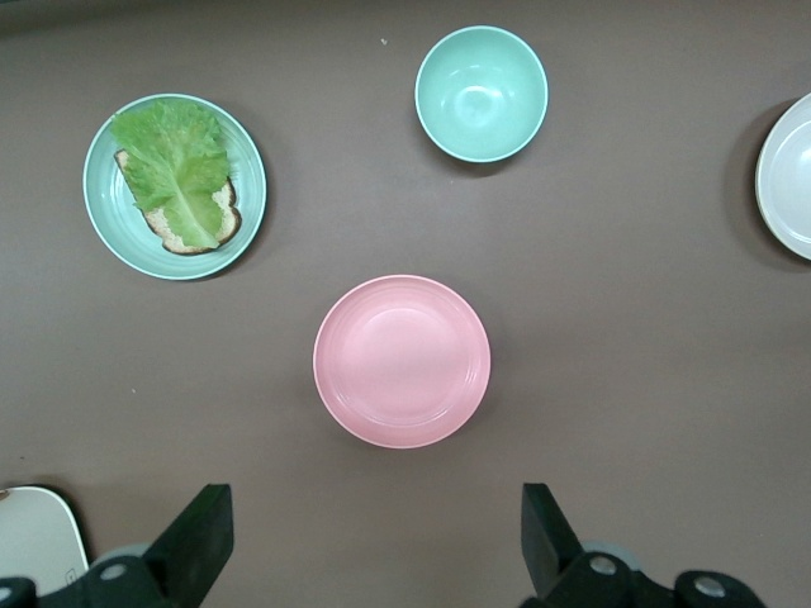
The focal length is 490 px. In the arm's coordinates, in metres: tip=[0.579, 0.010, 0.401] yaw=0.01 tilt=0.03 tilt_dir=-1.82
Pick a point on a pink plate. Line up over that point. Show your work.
Pink plate: pixel (401, 357)
Where the gripper would land: (404, 320)
Error right in the picture ≈ -0.004 m
Error up in the picture ≈ -0.044 m
Picture right, in the arm's axes = (cos(yaw), sin(yaw)) = (cos(0.01), sin(0.01)) = (1.000, 0.010)
Picture up, in the arm's axes = (-sin(yaw), cos(yaw)) = (-0.010, 1.000)
Move = error right × picture right + error up × picture up = -0.004 × (1.000, 0.010) + (-0.044) × (-0.010, 1.000) = (-0.004, -0.044) m
Goal = tip + move = (0.579, 0.010) + (-0.004, -0.044) = (0.575, -0.034) m
Length of the move = √((-0.004)² + (-0.044)²) = 0.044 m
Lined up before moving (within 0.02 m)? 0.044 ≥ 0.02, so no
